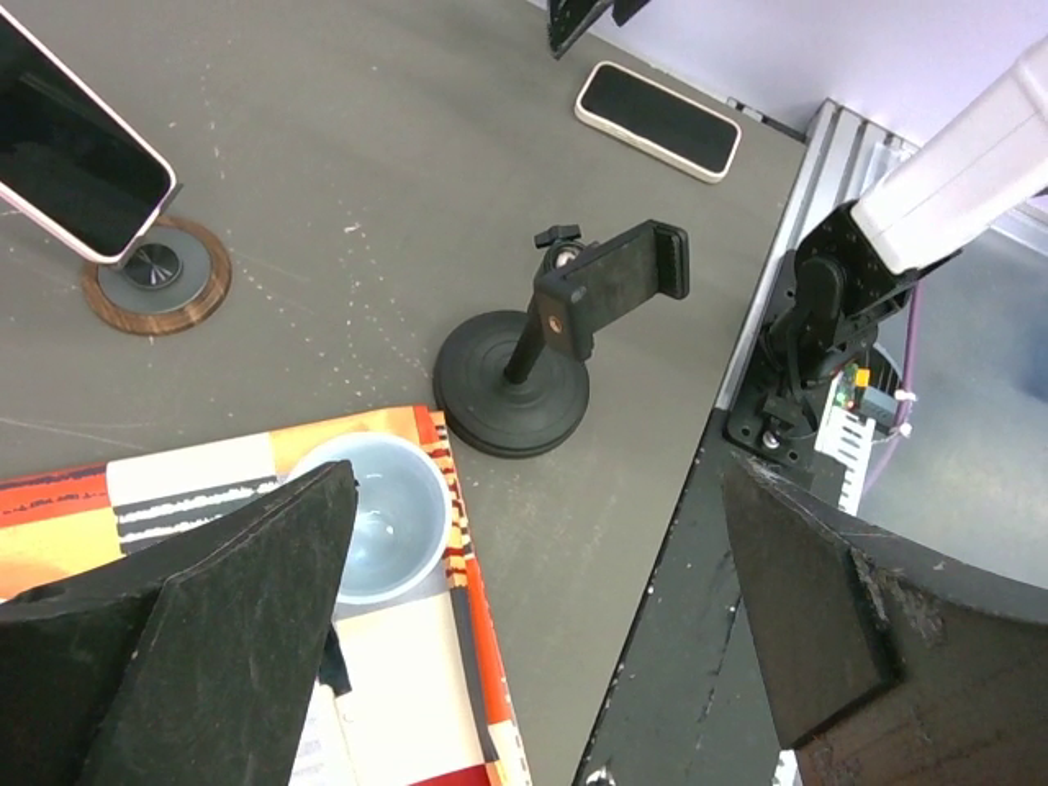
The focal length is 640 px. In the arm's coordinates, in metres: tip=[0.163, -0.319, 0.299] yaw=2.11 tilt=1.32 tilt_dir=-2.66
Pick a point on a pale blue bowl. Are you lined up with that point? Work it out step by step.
Pale blue bowl: at (402, 528)
Where the gripper would land if lowered straight down: (458, 612)
Error right in the picture ≈ -0.037 m
Error up in the picture ≈ 0.043 m
Picture right, in the arm's axes = (cos(yaw), sin(yaw)) = (cos(2.11), sin(2.11)) = (-0.513, 0.858)
Picture up, in the arm's axes = (-sin(yaw), cos(yaw)) = (-0.858, -0.513)
Move = error right * picture right + error up * picture up = -0.037 * (-0.513, 0.858) + 0.043 * (-0.858, -0.513) = (-0.018, -0.054) m
New position = tip + move = (0.163, -0.319) + (-0.018, -0.054) = (0.145, -0.373) m
Length of the move = sqrt((-0.018)^2 + (-0.054)^2) = 0.057 m
Lined up (within 0.02 m)? 0.057 >= 0.02, so no
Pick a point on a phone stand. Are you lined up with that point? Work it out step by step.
Phone stand: at (511, 397)
Where the gripper would land if lowered straight down: (458, 612)
Error right in the picture ≈ 0.029 m
Error up in the picture ≈ 0.142 m
Picture right, in the arm's axes = (cos(yaw), sin(yaw)) = (cos(2.11), sin(2.11)) = (-0.513, 0.858)
Picture up, in the arm's axes = (-sin(yaw), cos(yaw)) = (-0.858, -0.513)
Move = error right * picture right + error up * picture up = 0.029 * (-0.513, 0.858) + 0.142 * (-0.858, -0.513) = (-0.137, -0.048) m
New position = tip + move = (0.163, -0.319) + (-0.137, -0.048) = (0.026, -0.367) m
Length of the move = sqrt((-0.137)^2 + (-0.048)^2) = 0.145 m
Lined up (within 0.02 m)? 0.145 >= 0.02, so no
